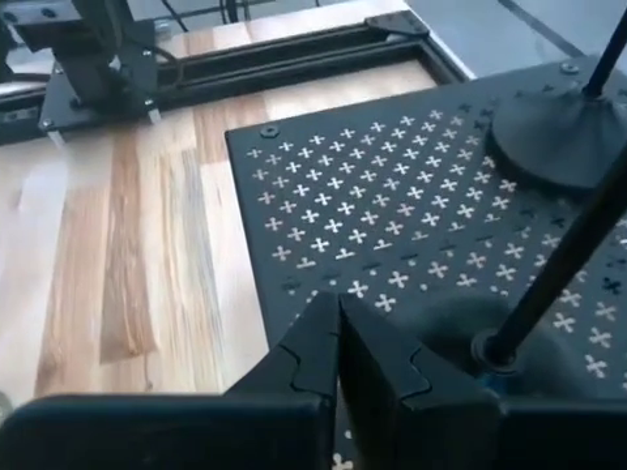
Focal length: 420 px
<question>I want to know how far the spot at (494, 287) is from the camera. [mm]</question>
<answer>159 millimeters</answer>
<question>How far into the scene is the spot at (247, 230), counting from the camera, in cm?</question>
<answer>18.1 centimeters</answer>
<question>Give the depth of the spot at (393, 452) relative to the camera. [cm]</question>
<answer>6.4 centimeters</answer>
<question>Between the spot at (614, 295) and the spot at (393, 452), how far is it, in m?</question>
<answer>0.133 meters</answer>
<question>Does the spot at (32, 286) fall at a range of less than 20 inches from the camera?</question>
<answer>yes</answer>
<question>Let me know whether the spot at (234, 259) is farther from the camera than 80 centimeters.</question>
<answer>no</answer>
